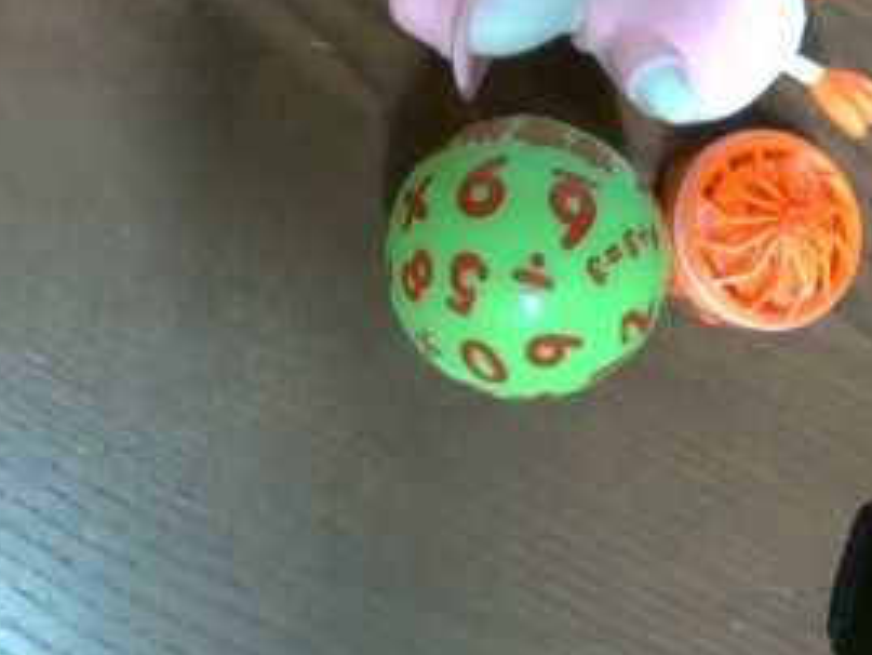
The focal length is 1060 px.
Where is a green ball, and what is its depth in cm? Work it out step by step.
Location: (530, 251)
Edges: (387, 257), (666, 257)
Span in the image = 666 - 387 = 279 px
Actual span ~ 6.1 cm
Depth = focal length * actual span / span in the image = 1060 * 6.1 / 279 = 23.2 cm
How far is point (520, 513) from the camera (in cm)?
27.9
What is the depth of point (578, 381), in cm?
23.4
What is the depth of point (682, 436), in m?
0.29
